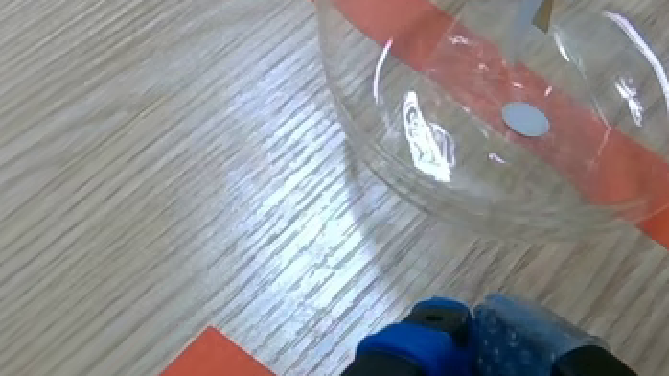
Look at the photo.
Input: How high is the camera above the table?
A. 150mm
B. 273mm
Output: A. 150mm
